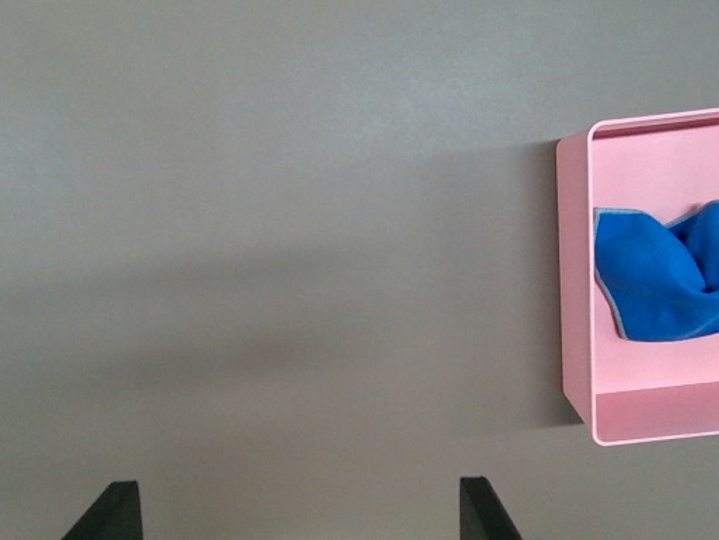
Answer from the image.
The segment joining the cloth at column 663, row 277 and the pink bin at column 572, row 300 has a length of 90 mm.
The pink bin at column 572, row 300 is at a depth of 590 mm.
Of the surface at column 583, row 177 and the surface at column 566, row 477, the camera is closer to the surface at column 583, row 177.
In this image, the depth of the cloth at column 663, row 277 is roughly 562 mm.
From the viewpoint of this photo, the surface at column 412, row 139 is 596 mm away.
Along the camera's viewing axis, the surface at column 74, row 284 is 615 mm out.
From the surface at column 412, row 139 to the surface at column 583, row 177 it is 179 mm.
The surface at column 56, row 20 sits 563 mm from the camera.
